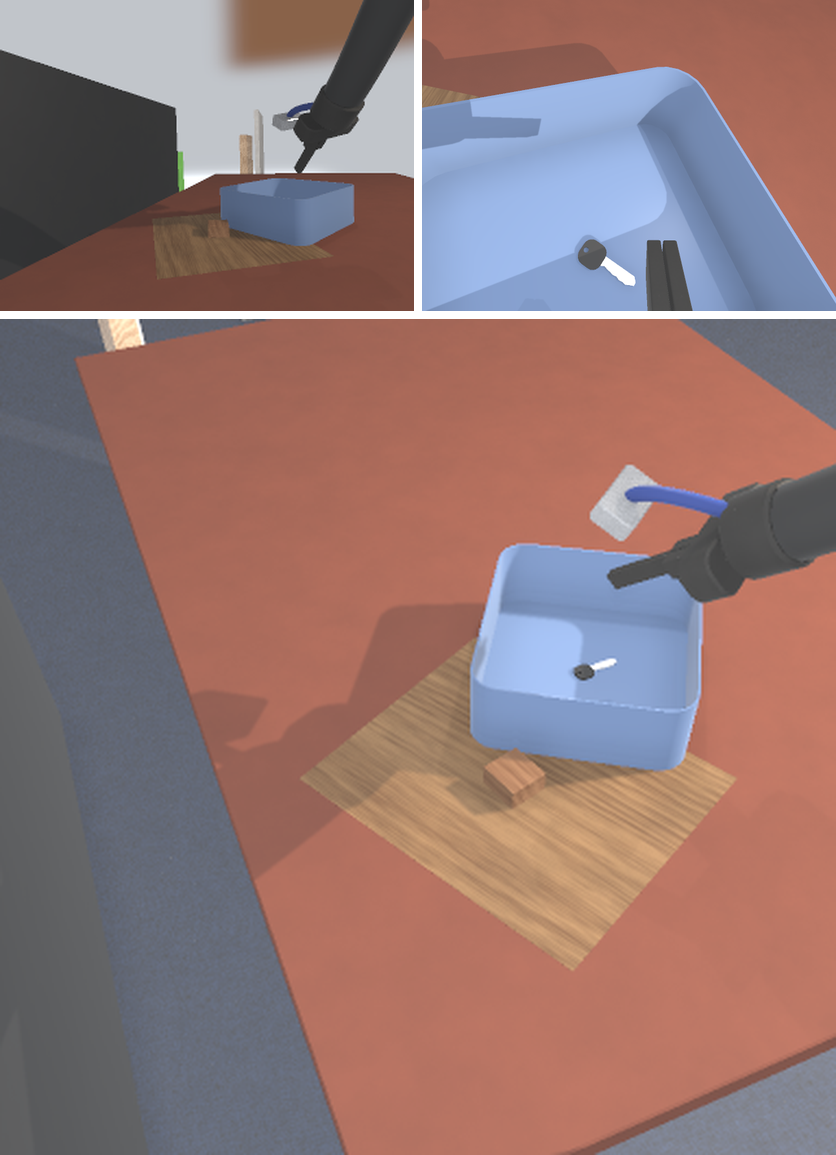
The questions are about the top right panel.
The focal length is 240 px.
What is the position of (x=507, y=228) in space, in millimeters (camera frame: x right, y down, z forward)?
(-97, 58, 191)

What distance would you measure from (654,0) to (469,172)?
346 mm

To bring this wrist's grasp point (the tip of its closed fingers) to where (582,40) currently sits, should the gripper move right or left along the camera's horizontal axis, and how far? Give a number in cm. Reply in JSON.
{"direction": "left", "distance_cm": 7.1}

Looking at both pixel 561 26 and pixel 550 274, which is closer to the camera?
pixel 550 274

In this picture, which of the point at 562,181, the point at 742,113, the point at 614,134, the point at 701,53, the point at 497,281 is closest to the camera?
the point at 497,281

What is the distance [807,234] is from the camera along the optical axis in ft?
0.772

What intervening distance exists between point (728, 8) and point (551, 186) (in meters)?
0.396

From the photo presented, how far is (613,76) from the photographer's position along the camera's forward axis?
6.93 inches

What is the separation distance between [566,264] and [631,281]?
0.053 meters

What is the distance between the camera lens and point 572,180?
0.710 feet

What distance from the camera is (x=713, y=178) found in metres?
0.201

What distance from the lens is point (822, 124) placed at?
307 mm

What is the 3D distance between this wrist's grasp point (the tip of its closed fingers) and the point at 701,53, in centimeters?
31.0

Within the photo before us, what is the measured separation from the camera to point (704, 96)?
0.605 feet

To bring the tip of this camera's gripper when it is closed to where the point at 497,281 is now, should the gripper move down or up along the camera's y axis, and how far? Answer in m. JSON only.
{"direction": "down", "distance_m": 0.052}

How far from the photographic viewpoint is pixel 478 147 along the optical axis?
0.620 ft

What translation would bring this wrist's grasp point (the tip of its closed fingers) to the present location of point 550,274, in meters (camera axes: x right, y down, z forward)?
(-0.071, 0.050, 0.089)

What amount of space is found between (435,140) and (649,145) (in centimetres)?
17.5

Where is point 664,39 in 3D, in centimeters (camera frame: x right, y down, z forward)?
(4.8, -15.9, 32.9)

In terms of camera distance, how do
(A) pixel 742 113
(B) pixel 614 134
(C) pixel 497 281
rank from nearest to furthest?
(C) pixel 497 281
(B) pixel 614 134
(A) pixel 742 113

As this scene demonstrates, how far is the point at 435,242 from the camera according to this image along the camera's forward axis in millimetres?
179

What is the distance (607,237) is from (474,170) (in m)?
0.127

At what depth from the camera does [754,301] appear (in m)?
0.194

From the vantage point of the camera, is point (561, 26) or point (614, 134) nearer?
point (614, 134)

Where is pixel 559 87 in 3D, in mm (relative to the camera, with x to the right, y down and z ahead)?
(-47, -47, 165)

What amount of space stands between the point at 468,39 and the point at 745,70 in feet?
1.140
